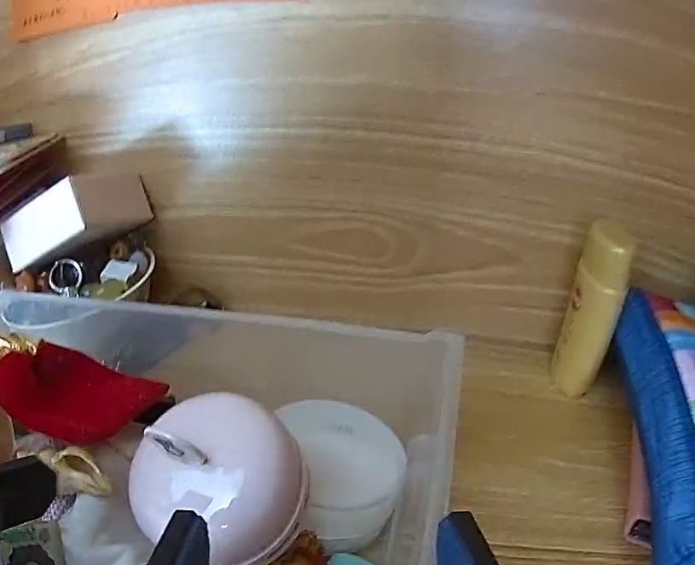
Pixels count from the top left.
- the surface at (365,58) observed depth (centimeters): 28
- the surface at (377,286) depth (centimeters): 34
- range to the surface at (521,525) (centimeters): 22
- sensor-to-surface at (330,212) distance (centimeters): 32
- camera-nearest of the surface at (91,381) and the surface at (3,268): surface at (91,381)
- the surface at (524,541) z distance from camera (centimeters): 21
